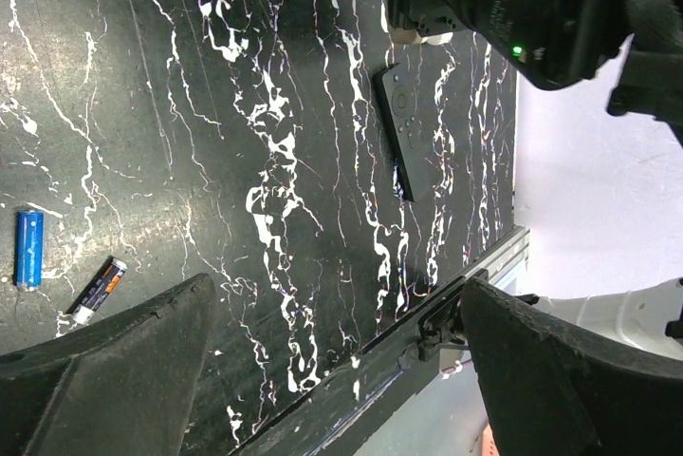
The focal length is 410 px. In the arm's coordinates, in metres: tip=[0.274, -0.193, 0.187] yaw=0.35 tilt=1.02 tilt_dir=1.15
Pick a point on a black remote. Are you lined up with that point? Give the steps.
Black remote: pixel (394, 83)
Where the gripper would land, going straight down: (137, 219)
Offset right in the image ≈ 0.251 m
Offset up in the image ≈ 0.105 m
Image right, in the arm's axes = (cos(yaw), sin(yaw)) = (cos(0.35), sin(0.35)) = (0.939, 0.343)
Image up, in the arm's axes = (-sin(yaw), cos(yaw)) = (-0.343, 0.939)
Move = offset right · image right + offset up · image up = 0.251 · (0.939, 0.343) + 0.105 · (-0.343, 0.939) = (0.200, 0.185) m
New position = tip + move = (0.274, -0.193) + (0.200, 0.185) = (0.474, -0.008) m
Distance to move = √(0.200² + 0.185²) = 0.272 m
Lined up (within 0.02 m)? 0.272 ≥ 0.02, so no
